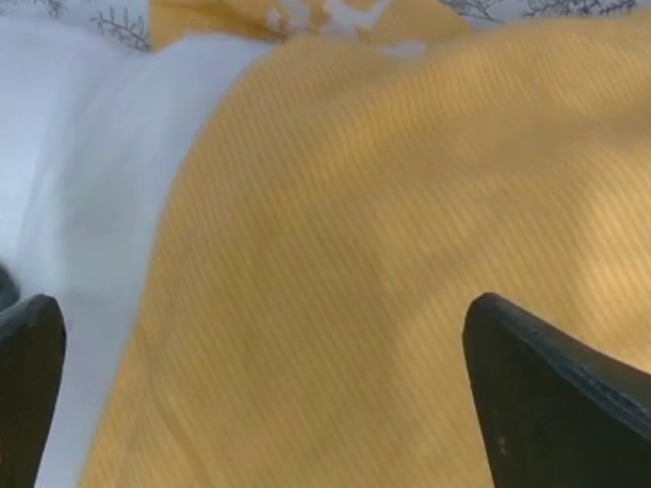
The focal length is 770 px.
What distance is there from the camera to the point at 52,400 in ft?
0.46

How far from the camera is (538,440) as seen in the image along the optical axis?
11.3 centimetres

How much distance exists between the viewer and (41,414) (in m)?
0.13

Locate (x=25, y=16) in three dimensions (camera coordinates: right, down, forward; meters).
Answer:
(-0.150, -0.114, 0.369)

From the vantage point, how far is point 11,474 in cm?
11.7

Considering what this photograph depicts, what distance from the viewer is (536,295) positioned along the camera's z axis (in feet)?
0.66

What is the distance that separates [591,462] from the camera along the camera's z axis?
0.10 meters

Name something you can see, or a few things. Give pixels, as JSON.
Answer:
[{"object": "pillowcase", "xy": [573, 173]}]

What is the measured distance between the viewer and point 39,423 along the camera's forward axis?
0.433ft

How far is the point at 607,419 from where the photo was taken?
0.297 feet
